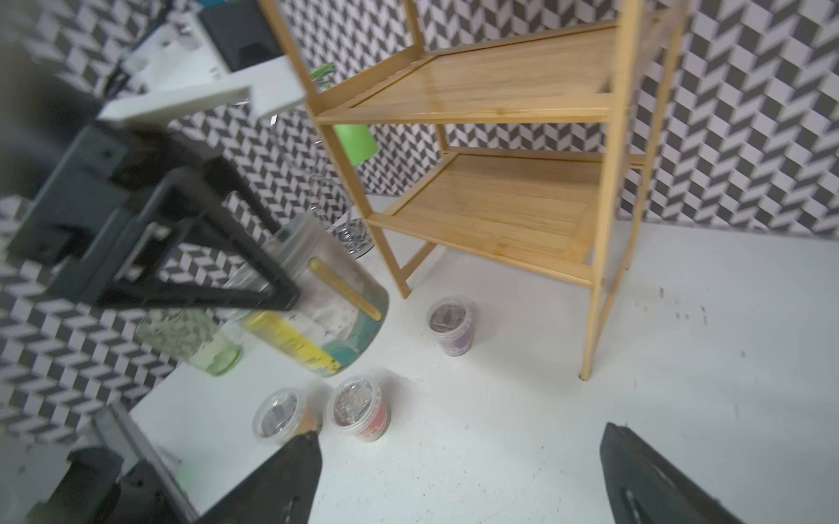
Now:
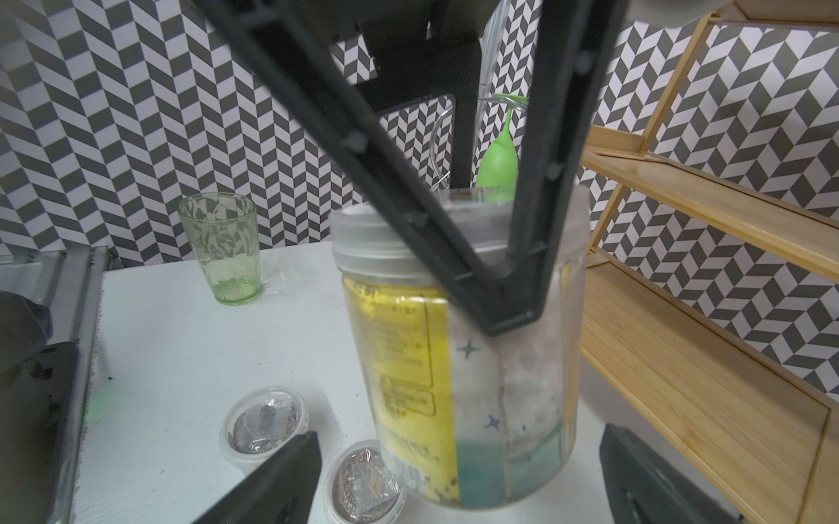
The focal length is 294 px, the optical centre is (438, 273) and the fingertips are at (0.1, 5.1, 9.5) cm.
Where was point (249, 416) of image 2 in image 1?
[268, 418]
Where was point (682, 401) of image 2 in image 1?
[502, 227]
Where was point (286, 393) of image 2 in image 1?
[283, 392]
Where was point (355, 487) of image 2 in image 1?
[348, 409]
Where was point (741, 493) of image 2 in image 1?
[530, 261]
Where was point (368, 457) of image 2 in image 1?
[351, 390]
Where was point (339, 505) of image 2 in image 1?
[342, 422]
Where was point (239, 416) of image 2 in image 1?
[261, 422]
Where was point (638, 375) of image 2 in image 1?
[472, 230]
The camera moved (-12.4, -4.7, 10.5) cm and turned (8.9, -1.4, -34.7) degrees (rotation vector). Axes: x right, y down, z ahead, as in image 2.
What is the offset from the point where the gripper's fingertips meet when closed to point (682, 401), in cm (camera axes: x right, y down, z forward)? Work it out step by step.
In image 1: (502, 227)
Lens distortion: small
Without the rotation = (502, 227) rotated by (-8.9, 1.4, 34.7) degrees = (511, 317)
Disparity in x = 511 - 682 = -171 px
Pixels from centre = 511 - 438 = 73 px
Depth = (focal length * move right - pixels from centre * move ahead) / disparity = (294 * (-12.4) - 73 * 10.5) / (-171) = (-3645.6 - 766.5) / (-171) = -4412.1 / (-171) = 25.8 cm
Right of the camera ~ 21.4 cm
Down from the camera ~ 10.6 cm
Offset = (right, down, depth) - fingertips = (21.4, 10.6, 25.8) - (0.1, 5.1, 9.5) = (21.3, 5.5, 16.3) cm
Between the fingers? no
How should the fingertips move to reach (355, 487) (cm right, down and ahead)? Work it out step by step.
In image 1: (348, 409)
Lens distortion: small
Without the rotation = (348, 409) rotated by (-8.9, 1.4, 34.7) degrees = (271, 383)
Disparity in y = 383 - 487 = -104 px
Pixels from centre = 383 - 273 = 110 px
Depth = (focal length * move down - pixels from centre * move ahead) / disparity = (294 * (-4.7) - 110 * 10.5) / (-104) = (-1381.8 - 1155) / (-104) = -2536.8 / (-104) = 24.4 cm
Right of the camera ~ -7.0 cm
Down from the camera ~ 16.7 cm
Offset = (right, down, depth) - fingertips = (-7.0, 16.7, 24.4) - (0.1, 5.1, 9.5) = (-7.1, 11.6, 14.9) cm
Between the fingers? no
